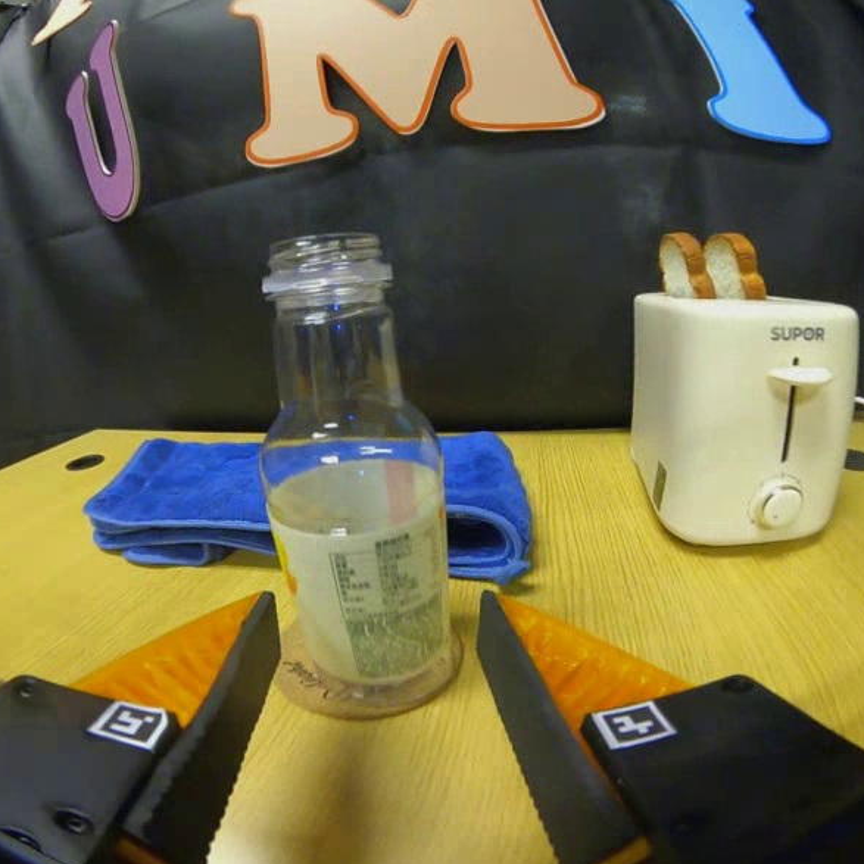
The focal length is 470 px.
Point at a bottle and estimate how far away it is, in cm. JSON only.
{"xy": [351, 464], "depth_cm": 13.0}
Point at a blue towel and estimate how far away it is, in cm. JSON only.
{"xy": [174, 515], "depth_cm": 27.6}
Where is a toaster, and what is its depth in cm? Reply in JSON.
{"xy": [744, 390], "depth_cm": 19.4}
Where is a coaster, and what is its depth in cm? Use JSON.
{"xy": [345, 699], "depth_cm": 15.5}
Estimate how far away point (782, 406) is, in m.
0.184
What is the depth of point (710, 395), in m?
0.210
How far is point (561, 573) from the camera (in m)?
0.249
